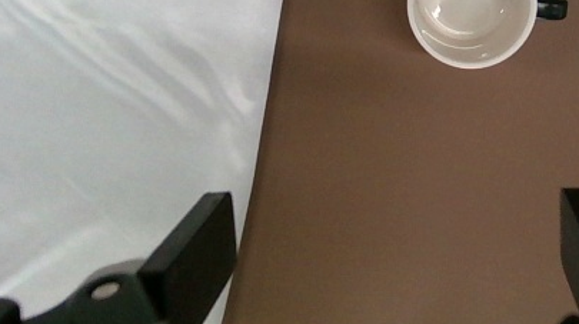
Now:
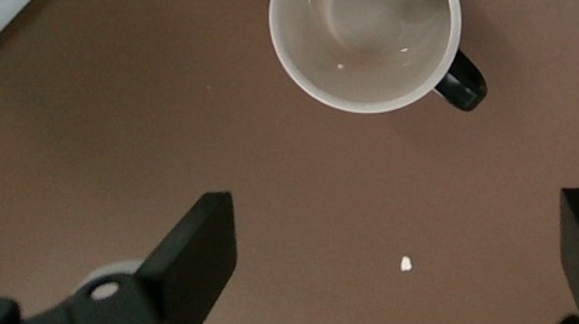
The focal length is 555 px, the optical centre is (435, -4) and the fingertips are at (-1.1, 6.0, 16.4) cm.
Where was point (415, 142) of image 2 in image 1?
[545, 64]
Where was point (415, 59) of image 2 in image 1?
[512, 10]
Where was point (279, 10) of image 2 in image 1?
[428, 33]
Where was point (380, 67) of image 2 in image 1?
[496, 32]
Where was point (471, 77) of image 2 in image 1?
out of view
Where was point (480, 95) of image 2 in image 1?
[564, 4]
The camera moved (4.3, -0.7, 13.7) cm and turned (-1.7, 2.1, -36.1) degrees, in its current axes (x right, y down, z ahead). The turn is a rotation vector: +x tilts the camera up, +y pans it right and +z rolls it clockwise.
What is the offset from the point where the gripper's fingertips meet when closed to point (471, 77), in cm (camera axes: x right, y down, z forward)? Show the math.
Match in image 1: out of view, so can't triangulate
Estimated depth: about 29.4 cm
Right of the camera = (x - centre x) * depth / focal length = (471 - 435) * 29.4 / 555 = 1.9 cm
Down from the camera = (y - centre y) * depth / focal length = (77 - (-4)) * 29.4 / 555 = 4.3 cm
From the fingertips = (right, down, depth) - fingertips = (1.9, 4.3, 29.4) - (-1.1, 6.0, 16.4) = (3.0, -1.7, 13.0) cm
Would closing now pinch that exact spot? no
